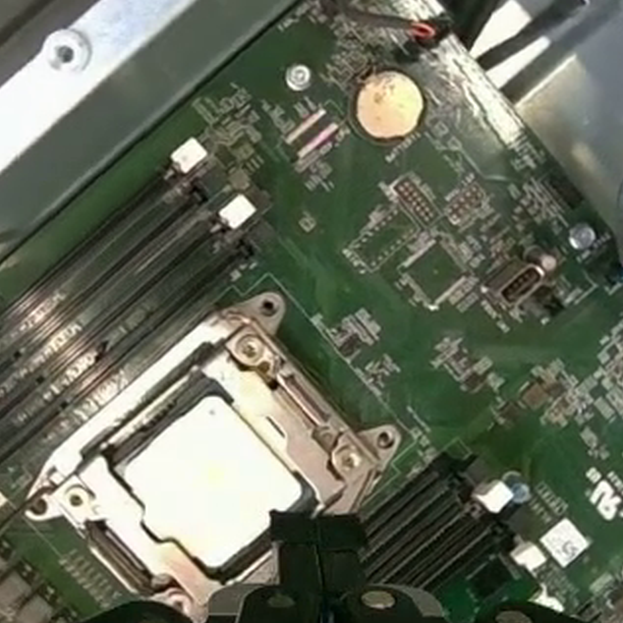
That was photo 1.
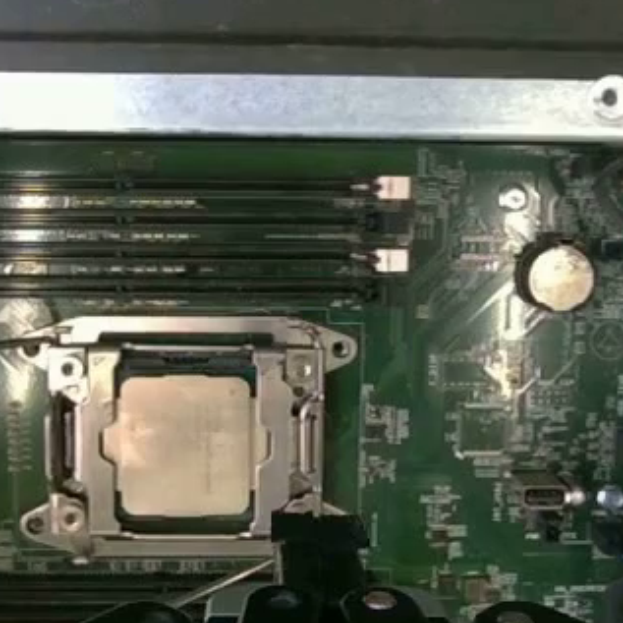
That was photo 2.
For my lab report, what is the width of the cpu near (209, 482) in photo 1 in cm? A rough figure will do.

4 cm

